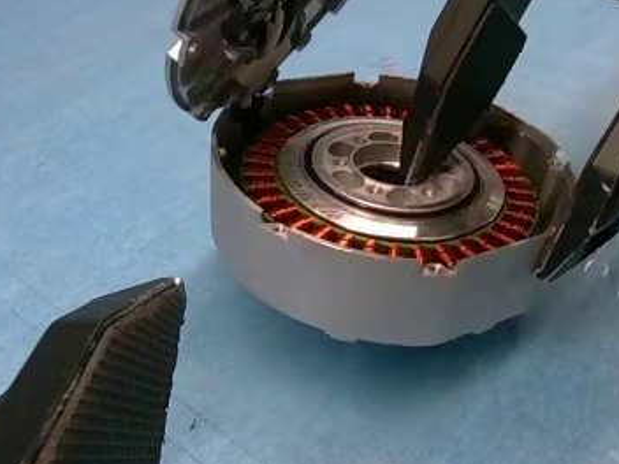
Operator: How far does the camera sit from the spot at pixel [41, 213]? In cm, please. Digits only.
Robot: 23.4
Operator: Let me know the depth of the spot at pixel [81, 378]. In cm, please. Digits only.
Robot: 7.3
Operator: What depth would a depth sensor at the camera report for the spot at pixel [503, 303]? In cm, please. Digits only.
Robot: 16.1
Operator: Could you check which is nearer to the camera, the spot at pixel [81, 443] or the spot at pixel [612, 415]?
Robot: spot at pixel [81, 443]
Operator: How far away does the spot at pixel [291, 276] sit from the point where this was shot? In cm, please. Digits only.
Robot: 15.7
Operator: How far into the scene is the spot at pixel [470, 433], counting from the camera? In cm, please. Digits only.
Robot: 15.8
